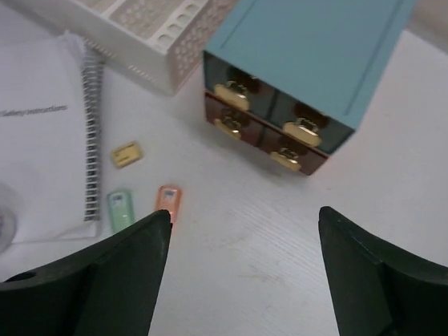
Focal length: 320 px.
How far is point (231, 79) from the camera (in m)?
0.316
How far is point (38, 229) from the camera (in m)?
0.363
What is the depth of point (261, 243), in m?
0.392
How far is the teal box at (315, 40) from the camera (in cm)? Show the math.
Physical size ≈ 15.8 cm
Edges: (237, 4), (382, 71)
Size in the image = √((382 − 237)² + (71 − 4)²) = 160 px
Depth = focal length × physical size ÷ size in the image = 320 × 15.8 ÷ 160 = 31.6 cm
